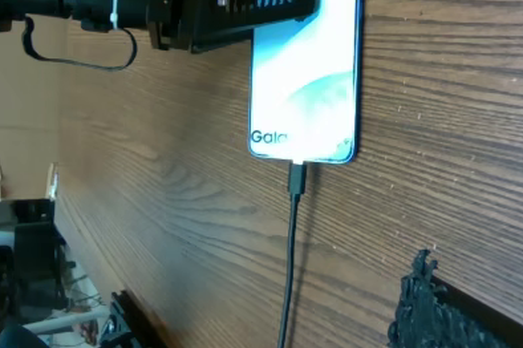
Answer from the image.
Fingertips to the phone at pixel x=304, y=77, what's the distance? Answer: That's about 22.4 centimetres.
